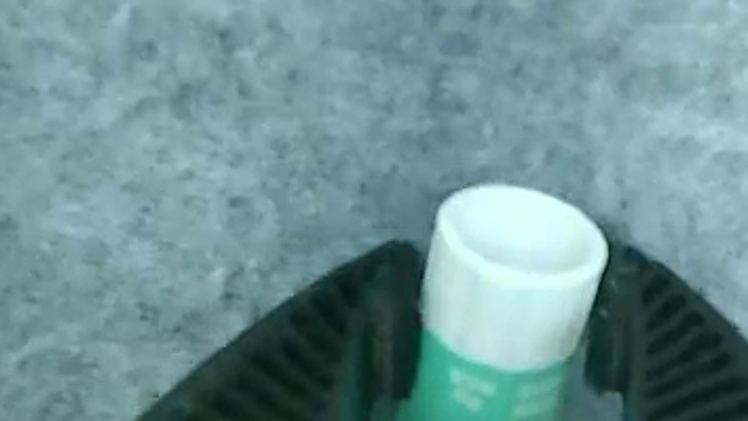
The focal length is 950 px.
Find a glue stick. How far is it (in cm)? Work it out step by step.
Pixel: (516, 257)
Edge pixels: (416, 388), (554, 417)
Size in pixels = √((554 − 416)² + (417 − 388)²) = 141 px
True size ≈ 1.7 cm
Distance = focal length × true size ÷ size in pixels = 950 × 1.7 ÷ 141 = 11.5 cm
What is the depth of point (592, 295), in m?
0.11
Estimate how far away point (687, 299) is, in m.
0.11
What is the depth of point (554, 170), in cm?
11.6
